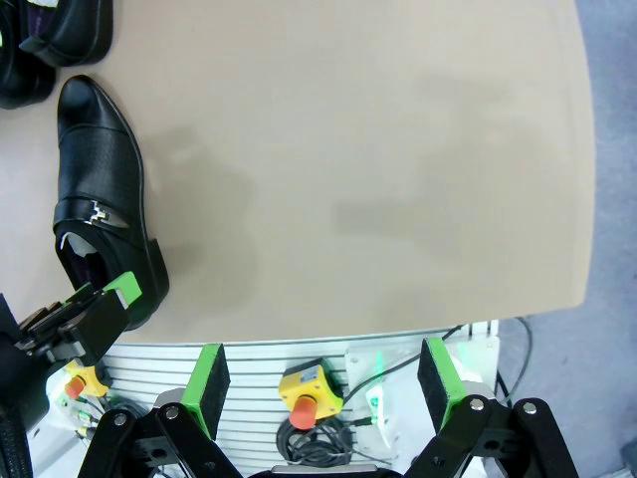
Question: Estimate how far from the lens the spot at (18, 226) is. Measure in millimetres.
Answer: 396 millimetres

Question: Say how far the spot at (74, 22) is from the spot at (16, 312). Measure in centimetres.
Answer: 48.7 centimetres

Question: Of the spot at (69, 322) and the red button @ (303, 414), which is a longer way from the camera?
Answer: the red button @ (303, 414)

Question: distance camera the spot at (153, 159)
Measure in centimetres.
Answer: 33.8 centimetres

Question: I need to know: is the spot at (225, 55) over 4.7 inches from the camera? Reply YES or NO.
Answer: YES

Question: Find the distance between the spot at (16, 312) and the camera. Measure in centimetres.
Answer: 45.8 centimetres

